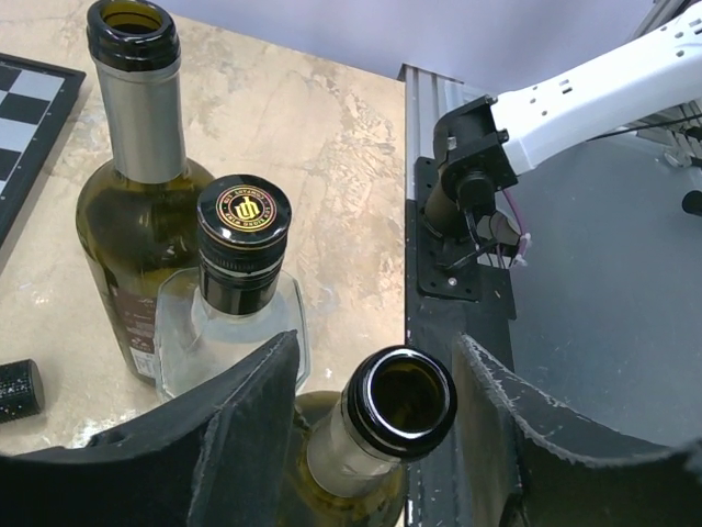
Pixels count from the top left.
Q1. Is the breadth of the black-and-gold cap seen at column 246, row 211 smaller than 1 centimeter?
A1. nope

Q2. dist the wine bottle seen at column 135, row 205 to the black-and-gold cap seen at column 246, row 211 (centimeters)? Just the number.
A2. 9.8

